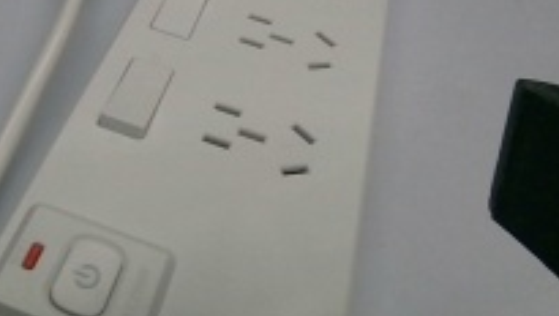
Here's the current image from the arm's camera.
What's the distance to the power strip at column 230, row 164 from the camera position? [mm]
166 millimeters
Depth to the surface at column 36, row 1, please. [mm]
215 millimeters
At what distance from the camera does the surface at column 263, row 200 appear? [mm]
162 millimeters
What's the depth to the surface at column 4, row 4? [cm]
21.0 centimeters
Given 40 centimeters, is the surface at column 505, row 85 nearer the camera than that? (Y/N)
Y
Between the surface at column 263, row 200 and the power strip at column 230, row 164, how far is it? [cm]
1.3 centimeters
